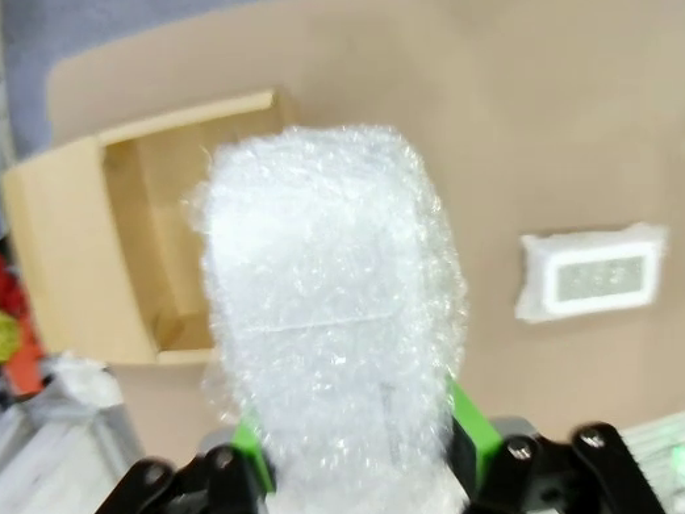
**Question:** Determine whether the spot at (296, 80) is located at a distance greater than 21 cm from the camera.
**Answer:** Yes

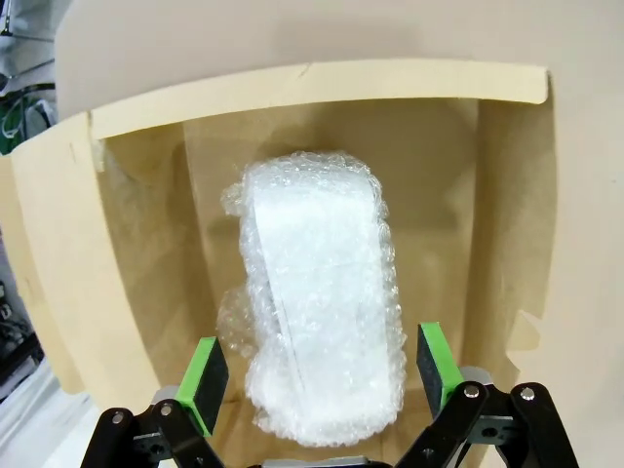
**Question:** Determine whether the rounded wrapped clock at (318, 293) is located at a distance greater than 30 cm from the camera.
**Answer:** No

